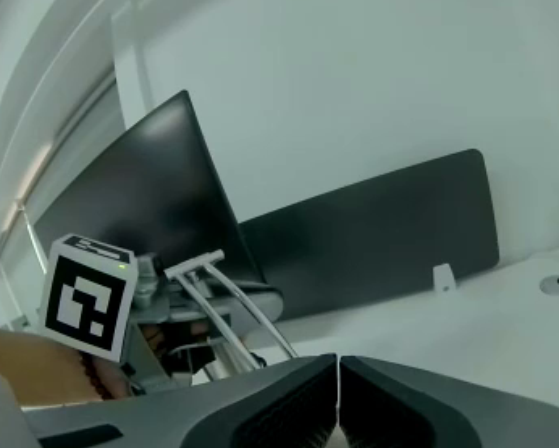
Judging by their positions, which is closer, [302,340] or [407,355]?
[407,355]

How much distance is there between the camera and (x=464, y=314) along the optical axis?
30.9cm

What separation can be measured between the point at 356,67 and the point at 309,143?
17.8cm

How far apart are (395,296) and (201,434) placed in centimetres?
47.2

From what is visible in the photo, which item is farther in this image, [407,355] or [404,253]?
[404,253]

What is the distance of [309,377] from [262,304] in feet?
0.42

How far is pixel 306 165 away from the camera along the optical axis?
492 millimetres

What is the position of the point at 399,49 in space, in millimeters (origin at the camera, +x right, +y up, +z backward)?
(214, 343, -376)

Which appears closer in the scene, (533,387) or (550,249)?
(533,387)

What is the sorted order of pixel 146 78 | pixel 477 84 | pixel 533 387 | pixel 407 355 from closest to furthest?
pixel 533 387 → pixel 407 355 → pixel 477 84 → pixel 146 78

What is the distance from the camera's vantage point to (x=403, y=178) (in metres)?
0.38

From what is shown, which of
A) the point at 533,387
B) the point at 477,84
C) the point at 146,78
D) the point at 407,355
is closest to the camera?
the point at 533,387

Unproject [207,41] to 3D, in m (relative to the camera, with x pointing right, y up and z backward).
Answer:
(-0.188, 0.426, -0.515)

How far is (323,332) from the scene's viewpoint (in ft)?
1.48

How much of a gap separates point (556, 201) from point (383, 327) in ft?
1.51

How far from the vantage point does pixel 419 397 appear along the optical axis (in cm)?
5.7

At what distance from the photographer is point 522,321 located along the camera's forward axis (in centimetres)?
22.6

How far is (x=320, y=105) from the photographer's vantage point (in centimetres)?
45.6

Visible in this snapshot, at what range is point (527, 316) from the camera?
0.745ft

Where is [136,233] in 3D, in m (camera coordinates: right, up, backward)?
(-0.247, -0.015, -0.411)

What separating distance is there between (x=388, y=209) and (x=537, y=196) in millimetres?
333

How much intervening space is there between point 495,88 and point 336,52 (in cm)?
32.3

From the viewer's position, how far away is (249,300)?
0.19 meters
